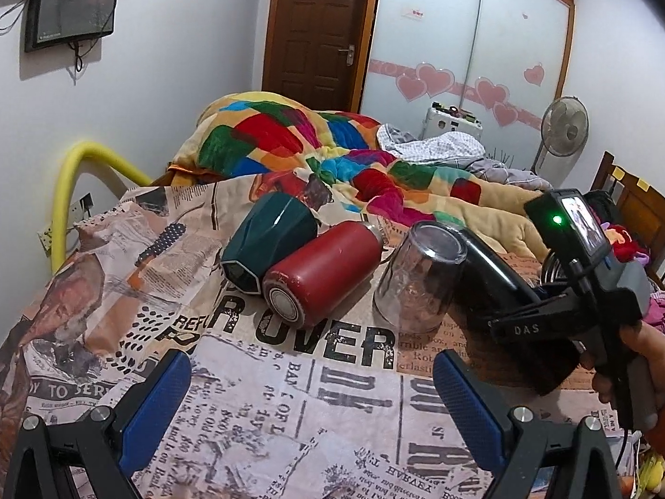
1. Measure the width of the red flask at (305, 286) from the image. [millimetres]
Around 57 millimetres.
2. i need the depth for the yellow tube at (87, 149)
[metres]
Around 0.824 metres.
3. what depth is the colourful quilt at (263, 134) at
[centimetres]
Around 62.9 centimetres.
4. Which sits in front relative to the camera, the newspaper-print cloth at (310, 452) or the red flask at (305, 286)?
The newspaper-print cloth.
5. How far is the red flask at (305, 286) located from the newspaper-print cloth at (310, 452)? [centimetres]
Around 12.3 centimetres.
